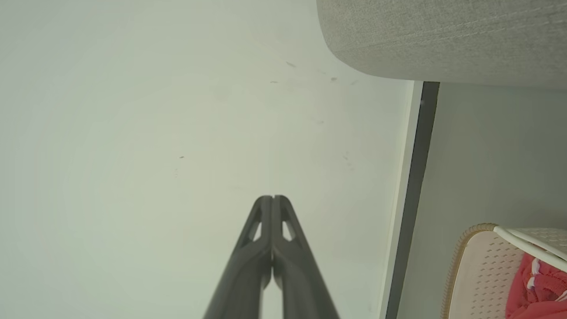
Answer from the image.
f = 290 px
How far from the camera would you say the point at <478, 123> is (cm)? 63.1 centimetres from the camera.
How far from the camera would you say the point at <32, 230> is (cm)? 64.0 centimetres.
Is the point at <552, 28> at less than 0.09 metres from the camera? No.
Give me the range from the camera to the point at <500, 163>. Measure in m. Depth: 0.573 metres.
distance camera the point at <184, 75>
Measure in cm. Depth: 62.7 centimetres.
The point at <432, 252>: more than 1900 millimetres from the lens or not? No.
